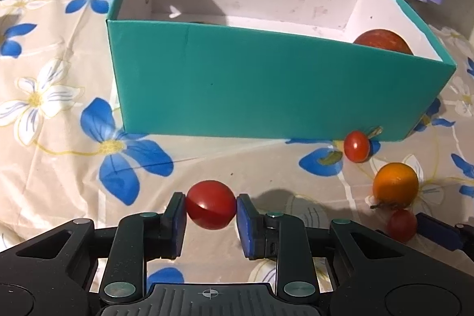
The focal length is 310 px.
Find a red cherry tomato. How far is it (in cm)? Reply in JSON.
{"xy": [209, 199], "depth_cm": 13.7}
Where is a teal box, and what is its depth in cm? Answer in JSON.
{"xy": [232, 38], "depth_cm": 17.9}
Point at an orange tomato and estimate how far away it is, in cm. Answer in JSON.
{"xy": [394, 181], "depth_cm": 20.5}
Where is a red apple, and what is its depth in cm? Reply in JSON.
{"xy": [378, 38], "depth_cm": 22.0}
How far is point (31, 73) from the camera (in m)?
0.289
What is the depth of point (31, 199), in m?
0.202
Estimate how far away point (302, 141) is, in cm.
26.4
